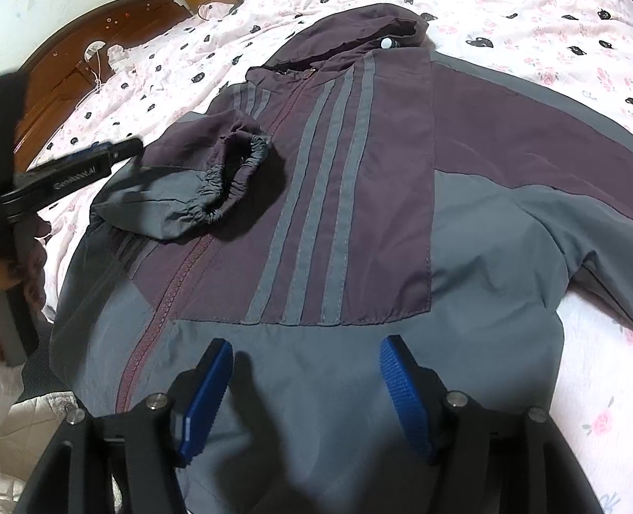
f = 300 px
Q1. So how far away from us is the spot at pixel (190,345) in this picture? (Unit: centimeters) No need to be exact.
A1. 14 cm.

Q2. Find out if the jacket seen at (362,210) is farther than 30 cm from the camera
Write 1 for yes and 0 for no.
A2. 0

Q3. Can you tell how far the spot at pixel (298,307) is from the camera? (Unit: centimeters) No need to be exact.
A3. 14 cm.

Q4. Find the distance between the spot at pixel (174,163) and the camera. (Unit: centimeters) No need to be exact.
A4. 20 cm.

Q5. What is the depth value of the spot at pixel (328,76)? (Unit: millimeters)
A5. 238 mm.

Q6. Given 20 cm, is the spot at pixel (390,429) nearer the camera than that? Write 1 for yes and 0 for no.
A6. 1

